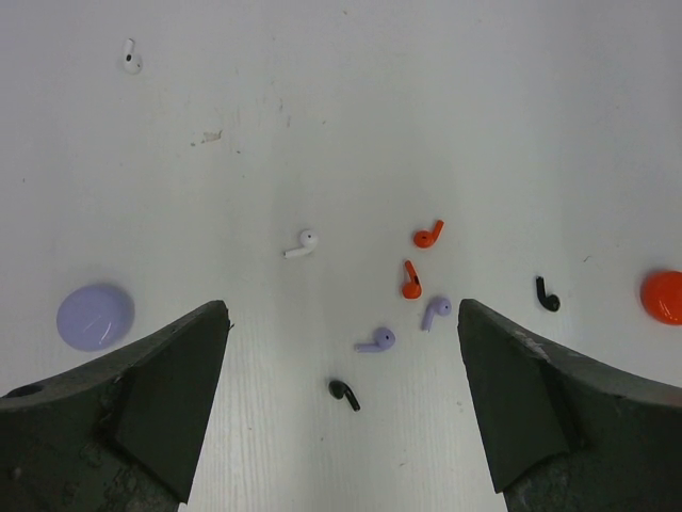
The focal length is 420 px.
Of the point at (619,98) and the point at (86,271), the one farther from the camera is the point at (619,98).
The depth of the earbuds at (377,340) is 341 mm.
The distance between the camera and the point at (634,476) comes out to 62 mm.
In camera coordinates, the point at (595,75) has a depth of 407 mm.
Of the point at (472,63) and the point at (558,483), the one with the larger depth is the point at (472,63).
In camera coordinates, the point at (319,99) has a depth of 372 mm.
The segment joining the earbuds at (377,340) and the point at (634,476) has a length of 283 mm.
